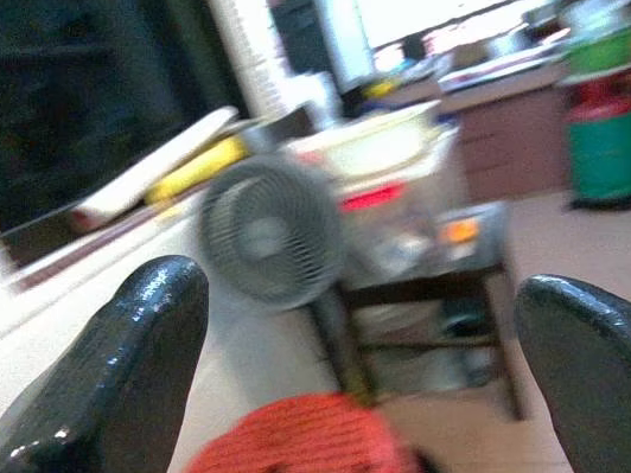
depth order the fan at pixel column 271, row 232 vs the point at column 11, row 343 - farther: fan at pixel column 271, row 232
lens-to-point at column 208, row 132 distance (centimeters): 97.7
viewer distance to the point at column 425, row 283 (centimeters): 97.3
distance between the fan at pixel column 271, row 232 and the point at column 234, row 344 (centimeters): 26.6
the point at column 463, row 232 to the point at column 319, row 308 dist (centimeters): 42.5
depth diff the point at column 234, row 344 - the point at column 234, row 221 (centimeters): 13.1
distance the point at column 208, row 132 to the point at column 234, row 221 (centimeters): 28.9
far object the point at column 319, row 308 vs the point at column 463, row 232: point at column 463, row 232
